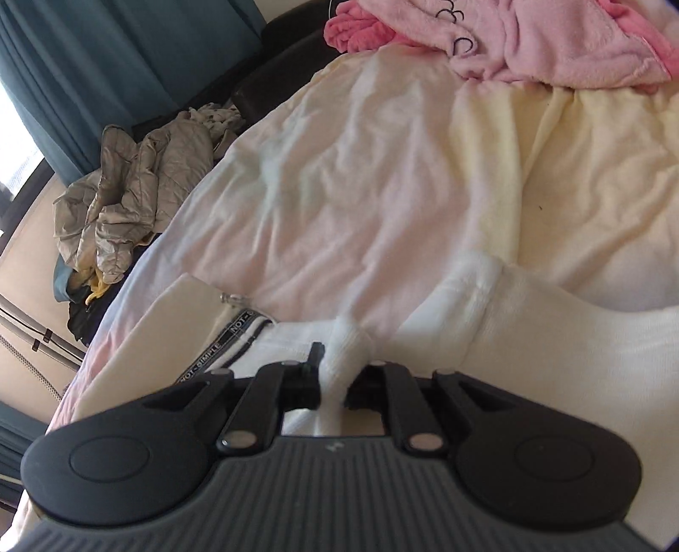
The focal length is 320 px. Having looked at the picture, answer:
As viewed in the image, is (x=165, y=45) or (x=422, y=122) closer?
(x=422, y=122)

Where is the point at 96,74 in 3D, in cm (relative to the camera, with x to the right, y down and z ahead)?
(-95.9, -80.3, 81.1)

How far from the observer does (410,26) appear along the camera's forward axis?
0.345 metres

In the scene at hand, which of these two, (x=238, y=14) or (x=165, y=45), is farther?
(x=238, y=14)

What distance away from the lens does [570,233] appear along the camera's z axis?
158mm

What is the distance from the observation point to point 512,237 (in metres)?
0.164

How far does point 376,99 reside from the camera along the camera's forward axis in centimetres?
30.7

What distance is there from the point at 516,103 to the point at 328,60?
0.757 m

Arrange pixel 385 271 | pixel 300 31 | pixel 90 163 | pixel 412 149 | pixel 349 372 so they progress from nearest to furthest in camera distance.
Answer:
pixel 349 372 < pixel 385 271 < pixel 412 149 < pixel 90 163 < pixel 300 31

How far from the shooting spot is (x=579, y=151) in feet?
0.589

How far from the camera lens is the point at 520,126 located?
0.204m

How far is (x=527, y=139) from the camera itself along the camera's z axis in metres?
0.198

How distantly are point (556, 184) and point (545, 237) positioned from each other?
50 mm

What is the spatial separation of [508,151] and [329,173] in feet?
0.495

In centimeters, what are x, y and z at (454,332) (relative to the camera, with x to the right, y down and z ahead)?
(4.7, 2.3, 11.5)

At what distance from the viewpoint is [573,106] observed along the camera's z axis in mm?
201

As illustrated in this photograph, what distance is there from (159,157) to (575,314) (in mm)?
978

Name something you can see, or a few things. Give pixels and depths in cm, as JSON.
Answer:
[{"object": "pink fleece garment", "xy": [530, 38], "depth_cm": 21.2}, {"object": "pale bedsheet", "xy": [339, 169], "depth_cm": 26.7}]
